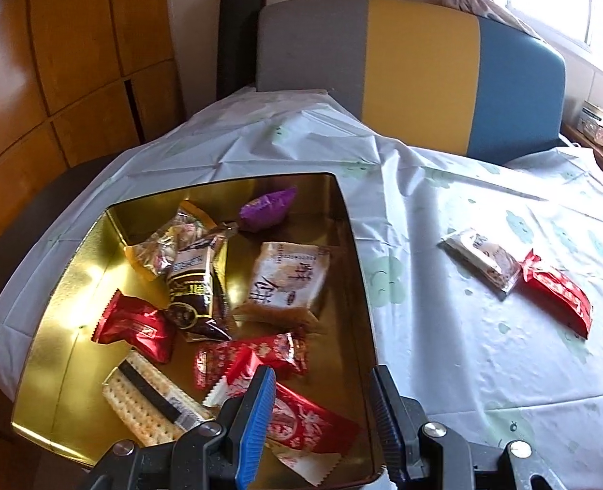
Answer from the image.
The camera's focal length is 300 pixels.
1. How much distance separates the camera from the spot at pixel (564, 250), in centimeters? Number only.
28.5
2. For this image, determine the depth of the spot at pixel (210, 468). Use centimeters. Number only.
5.7
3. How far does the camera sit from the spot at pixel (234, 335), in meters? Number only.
0.209
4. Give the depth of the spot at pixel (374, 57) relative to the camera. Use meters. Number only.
0.815
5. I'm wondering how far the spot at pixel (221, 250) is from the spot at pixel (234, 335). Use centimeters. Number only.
8.0
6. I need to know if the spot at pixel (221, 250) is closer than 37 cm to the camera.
Yes.
